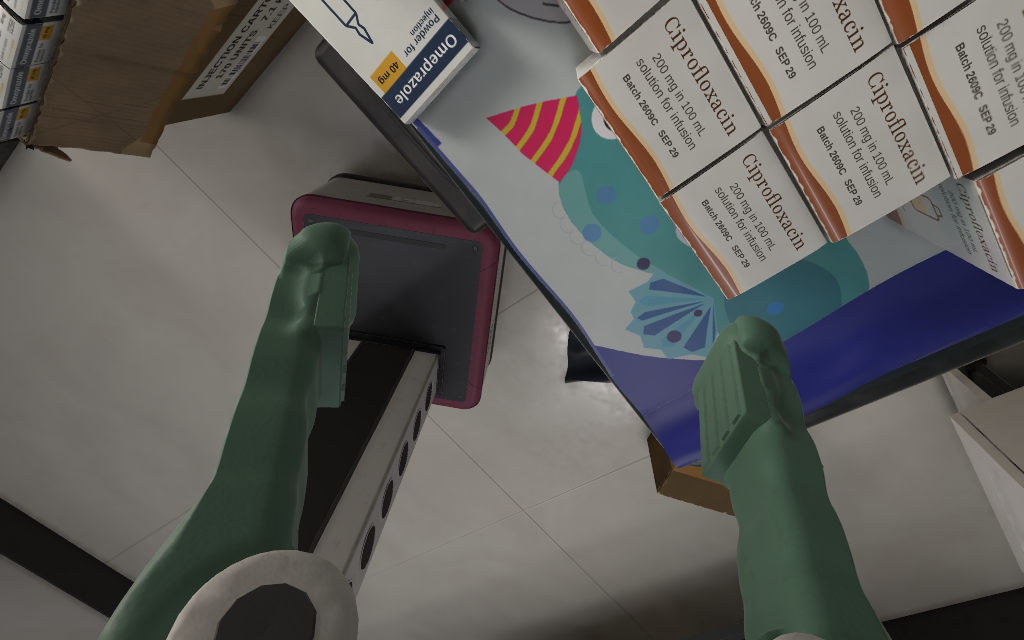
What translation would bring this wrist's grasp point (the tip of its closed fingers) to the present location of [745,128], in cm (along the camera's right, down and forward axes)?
(9.6, -8.3, 8.0)

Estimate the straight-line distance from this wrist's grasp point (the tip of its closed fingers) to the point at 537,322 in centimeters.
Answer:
107.8

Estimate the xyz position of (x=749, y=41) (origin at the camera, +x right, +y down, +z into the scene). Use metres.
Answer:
(0.097, -0.114, 0.200)

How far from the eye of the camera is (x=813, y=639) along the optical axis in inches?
2.45

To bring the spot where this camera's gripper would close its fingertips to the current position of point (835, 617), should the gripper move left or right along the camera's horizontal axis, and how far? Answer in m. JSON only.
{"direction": "right", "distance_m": 0.038}

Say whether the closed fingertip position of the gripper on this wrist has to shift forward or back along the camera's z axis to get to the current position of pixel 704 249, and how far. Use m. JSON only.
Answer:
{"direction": "forward", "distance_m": 0.109}

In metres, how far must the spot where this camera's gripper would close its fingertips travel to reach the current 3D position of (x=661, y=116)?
0.133

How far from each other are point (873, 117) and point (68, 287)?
1.730 metres

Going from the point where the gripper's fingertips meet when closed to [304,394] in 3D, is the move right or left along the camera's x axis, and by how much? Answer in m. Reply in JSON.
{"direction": "left", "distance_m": 0.042}

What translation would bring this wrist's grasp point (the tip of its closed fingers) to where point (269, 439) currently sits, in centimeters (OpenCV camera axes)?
(-4.2, 1.9, -6.4)

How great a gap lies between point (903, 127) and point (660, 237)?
0.535 ft

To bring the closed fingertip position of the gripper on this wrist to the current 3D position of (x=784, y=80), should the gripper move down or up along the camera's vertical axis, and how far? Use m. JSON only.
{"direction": "up", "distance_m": 0.099}

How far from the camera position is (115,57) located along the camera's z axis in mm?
558

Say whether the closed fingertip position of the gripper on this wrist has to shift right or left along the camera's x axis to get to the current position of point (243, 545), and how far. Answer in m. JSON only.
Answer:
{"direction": "left", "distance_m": 0.039}

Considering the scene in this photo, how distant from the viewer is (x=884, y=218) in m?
0.338

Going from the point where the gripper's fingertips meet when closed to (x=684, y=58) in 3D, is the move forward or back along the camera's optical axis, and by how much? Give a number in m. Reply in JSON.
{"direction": "forward", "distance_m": 0.070}

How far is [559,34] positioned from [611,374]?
0.260 m

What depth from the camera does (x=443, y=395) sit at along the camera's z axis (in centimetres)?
104.5

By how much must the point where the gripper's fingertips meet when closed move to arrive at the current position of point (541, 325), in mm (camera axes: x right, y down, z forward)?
(66, 15, 1079)

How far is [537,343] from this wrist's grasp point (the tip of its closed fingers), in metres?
1.109
